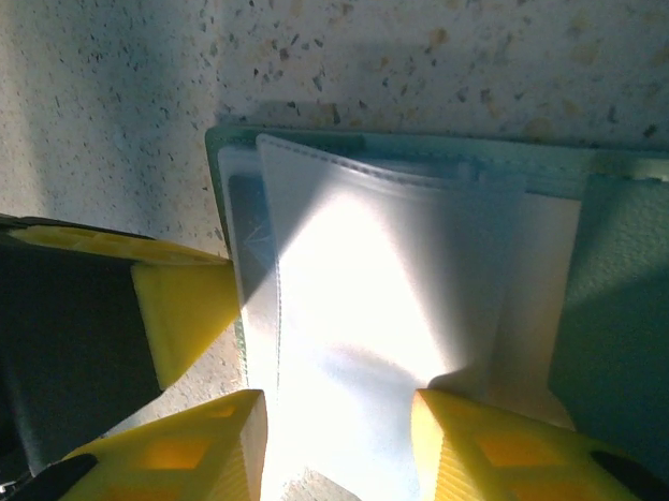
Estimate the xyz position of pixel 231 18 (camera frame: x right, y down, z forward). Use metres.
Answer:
(-0.027, -0.060, 0.109)

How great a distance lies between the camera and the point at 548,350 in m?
0.08

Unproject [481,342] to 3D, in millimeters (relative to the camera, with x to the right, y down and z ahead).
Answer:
(30, 19, 84)

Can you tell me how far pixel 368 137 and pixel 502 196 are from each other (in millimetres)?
32

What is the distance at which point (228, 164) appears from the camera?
0.381ft

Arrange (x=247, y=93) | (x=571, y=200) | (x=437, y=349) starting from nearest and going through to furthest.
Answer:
(x=571, y=200)
(x=437, y=349)
(x=247, y=93)

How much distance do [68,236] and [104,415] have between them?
0.05m

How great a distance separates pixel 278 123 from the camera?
11.0 cm

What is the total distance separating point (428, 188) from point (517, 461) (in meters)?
0.05

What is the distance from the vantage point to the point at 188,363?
0.372ft

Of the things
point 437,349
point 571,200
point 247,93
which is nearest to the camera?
point 571,200

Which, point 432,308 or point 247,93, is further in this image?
point 247,93

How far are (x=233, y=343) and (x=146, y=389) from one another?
0.192ft

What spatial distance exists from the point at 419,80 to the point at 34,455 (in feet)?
0.40

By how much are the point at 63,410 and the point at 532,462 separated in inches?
4.05

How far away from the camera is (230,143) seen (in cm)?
12.2

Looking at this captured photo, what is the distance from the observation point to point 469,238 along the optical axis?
0.08 metres

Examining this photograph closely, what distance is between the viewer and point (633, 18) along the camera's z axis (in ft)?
0.19

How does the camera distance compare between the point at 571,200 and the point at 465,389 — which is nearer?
the point at 571,200

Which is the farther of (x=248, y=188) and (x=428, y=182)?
(x=248, y=188)

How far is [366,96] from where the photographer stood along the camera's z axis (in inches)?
3.52

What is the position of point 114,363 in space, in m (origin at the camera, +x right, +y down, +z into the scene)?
(-0.055, 0.028, 0.103)

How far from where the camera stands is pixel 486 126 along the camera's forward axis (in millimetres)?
75
